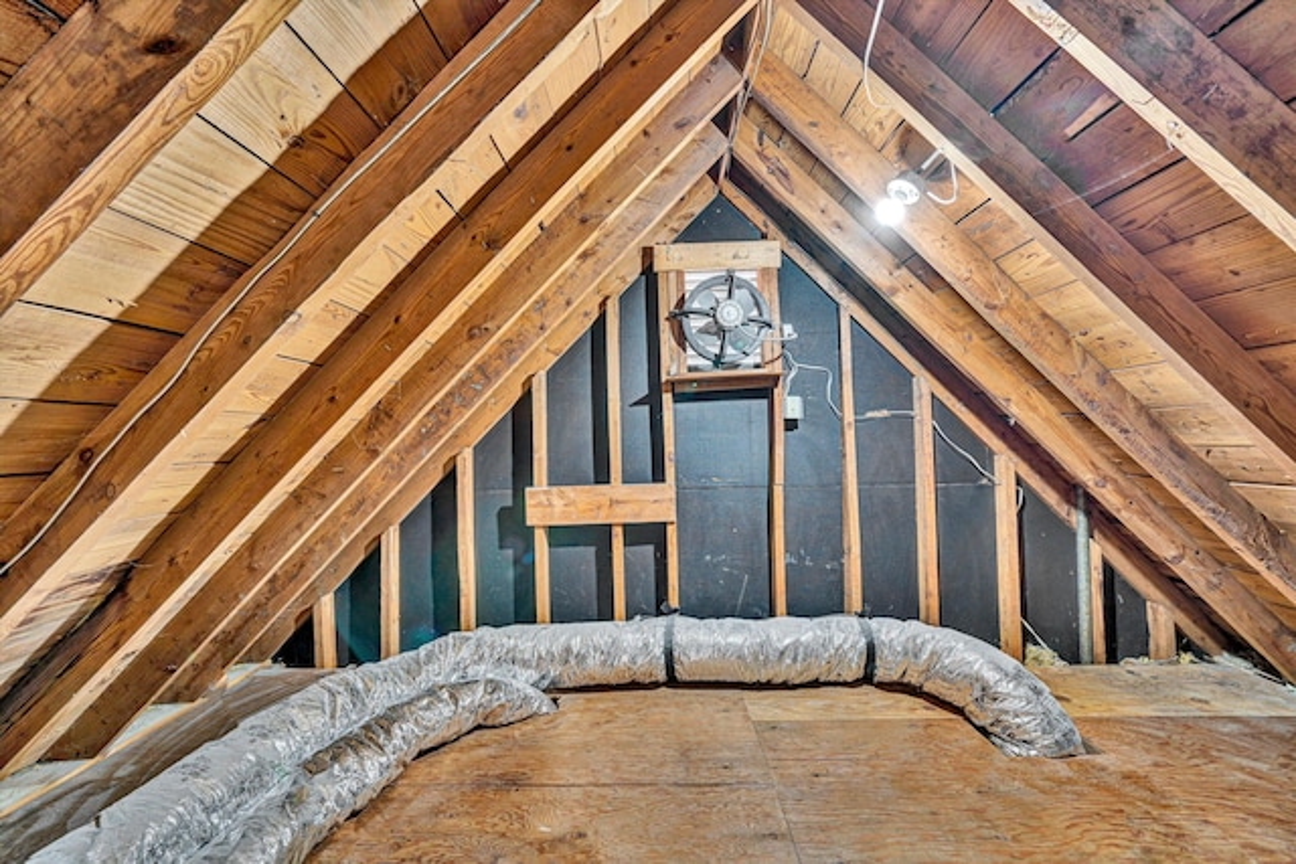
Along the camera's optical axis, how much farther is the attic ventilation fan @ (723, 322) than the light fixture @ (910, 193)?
0.61m
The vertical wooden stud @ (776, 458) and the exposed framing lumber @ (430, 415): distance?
1.31m
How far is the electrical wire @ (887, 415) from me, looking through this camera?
2.50m
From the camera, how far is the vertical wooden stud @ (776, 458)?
2.49m
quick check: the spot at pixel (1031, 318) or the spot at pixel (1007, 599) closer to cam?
The spot at pixel (1031, 318)
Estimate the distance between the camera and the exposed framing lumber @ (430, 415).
2.22m
